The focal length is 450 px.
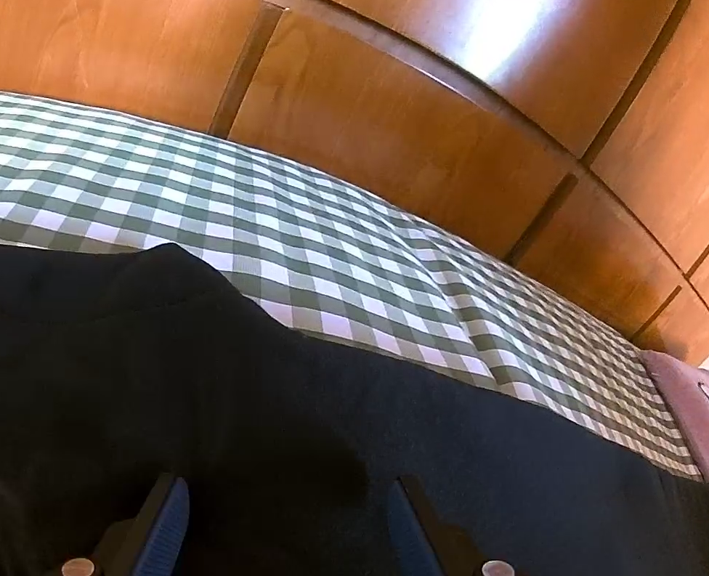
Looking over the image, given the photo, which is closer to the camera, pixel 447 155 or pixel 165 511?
pixel 165 511

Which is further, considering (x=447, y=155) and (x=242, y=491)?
(x=447, y=155)

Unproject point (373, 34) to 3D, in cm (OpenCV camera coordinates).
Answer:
(2.4, -22.2, 34.7)

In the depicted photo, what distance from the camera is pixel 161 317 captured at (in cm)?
14.9

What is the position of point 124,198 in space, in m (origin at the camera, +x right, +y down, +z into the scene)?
(-0.123, -0.053, 0.221)

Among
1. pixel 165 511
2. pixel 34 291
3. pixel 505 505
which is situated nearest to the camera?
pixel 165 511

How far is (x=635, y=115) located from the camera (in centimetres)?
42.5

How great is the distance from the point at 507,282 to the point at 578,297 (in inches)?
9.79

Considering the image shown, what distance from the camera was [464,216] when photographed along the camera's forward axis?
48.0 centimetres

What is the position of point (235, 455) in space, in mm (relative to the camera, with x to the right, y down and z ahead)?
(-36, 50, 126)

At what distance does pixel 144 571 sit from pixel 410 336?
0.20 m

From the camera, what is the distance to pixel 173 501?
93 mm

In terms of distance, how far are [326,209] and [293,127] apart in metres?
0.11

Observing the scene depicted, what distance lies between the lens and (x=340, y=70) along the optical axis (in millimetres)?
364

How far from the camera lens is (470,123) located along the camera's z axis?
1.354ft

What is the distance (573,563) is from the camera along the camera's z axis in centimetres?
15.8

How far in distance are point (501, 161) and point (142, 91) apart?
1.154ft

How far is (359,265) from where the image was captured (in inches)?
11.14

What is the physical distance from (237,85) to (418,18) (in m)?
0.17

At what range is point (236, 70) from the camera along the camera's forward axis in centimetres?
34.7

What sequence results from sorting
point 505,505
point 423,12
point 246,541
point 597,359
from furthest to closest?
point 597,359
point 423,12
point 505,505
point 246,541

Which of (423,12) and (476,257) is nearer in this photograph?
(423,12)

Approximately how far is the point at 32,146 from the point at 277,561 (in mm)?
274
